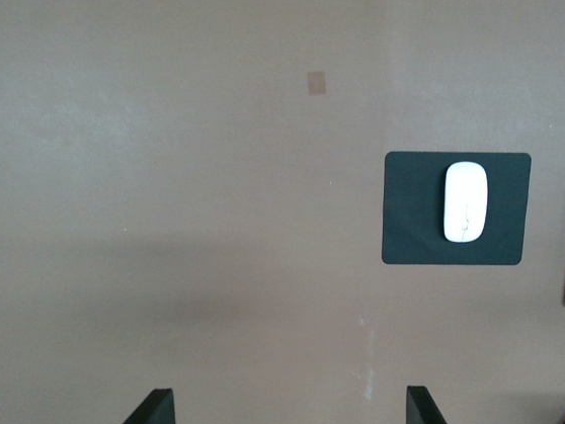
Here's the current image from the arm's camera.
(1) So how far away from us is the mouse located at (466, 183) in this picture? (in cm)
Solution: Maybe 54.7 cm.
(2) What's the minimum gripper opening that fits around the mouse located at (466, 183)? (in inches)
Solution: 2.3 in or so.
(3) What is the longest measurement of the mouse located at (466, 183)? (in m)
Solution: 0.114 m.
